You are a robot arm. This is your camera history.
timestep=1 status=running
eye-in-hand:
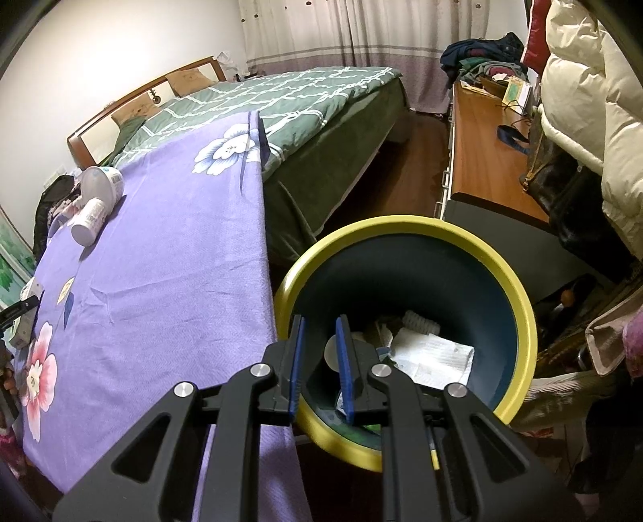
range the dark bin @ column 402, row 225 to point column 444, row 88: 263 cm
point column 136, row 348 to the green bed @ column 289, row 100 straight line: 123 cm
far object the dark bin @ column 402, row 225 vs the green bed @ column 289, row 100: the green bed
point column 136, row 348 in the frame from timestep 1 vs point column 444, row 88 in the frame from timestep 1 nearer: point column 136, row 348 in the frame from timestep 1
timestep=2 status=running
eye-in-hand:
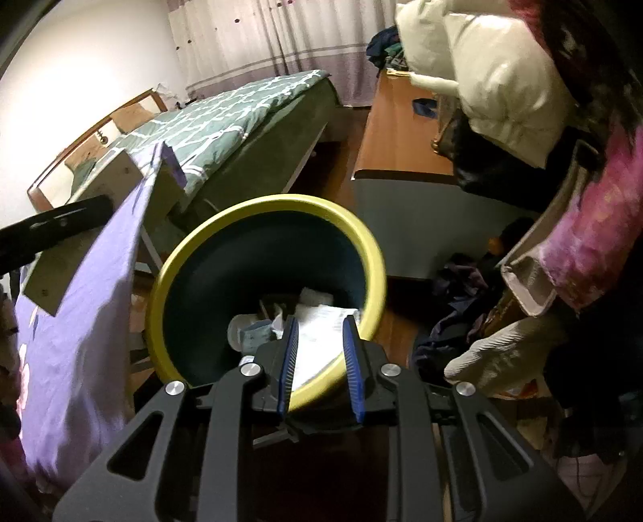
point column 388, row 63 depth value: 139 cm
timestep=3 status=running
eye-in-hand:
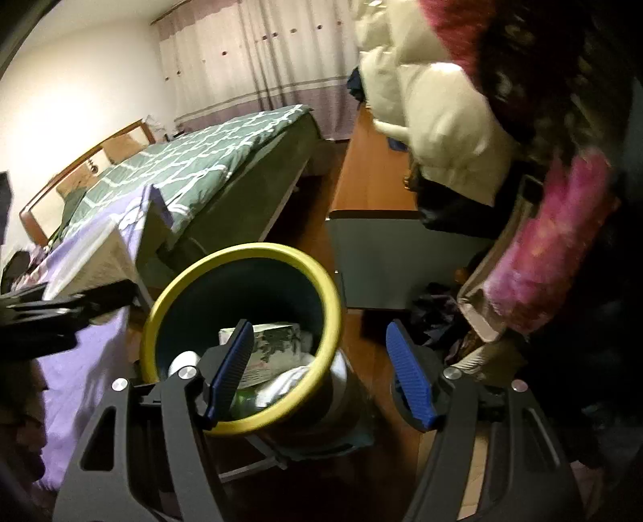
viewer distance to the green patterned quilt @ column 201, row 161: 110 cm
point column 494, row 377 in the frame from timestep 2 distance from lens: 28 cm
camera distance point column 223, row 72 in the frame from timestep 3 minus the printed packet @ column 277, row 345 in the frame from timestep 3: 187 cm
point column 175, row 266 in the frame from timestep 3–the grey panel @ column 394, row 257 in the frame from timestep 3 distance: 65 cm
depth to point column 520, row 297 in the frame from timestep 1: 17 cm
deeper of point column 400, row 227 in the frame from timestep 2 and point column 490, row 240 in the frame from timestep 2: point column 400, row 227 in the frame from timestep 2
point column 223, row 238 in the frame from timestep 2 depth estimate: 28 cm
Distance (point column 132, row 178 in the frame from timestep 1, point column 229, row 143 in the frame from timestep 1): 23 cm
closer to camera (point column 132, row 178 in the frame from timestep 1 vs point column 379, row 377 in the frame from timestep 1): point column 379, row 377 in the frame from timestep 1
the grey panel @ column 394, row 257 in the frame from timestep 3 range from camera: 62 cm
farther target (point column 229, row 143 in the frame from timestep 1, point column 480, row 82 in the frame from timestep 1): point column 480, row 82 in the frame from timestep 1
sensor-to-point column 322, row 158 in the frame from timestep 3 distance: 219 cm
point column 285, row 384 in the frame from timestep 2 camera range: 8 cm
